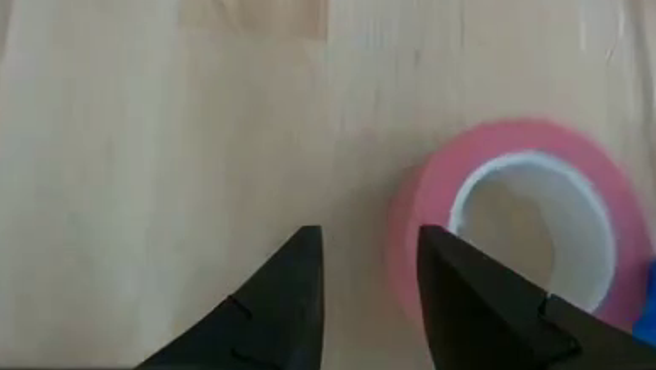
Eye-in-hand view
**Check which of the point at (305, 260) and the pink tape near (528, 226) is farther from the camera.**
The pink tape near (528, 226)

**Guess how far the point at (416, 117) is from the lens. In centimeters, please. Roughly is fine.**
16 cm

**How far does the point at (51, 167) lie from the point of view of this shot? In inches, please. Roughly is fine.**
6 in

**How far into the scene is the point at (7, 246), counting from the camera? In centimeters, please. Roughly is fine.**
14 cm

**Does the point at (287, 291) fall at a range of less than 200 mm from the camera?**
Yes

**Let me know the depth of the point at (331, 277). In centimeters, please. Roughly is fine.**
15 cm

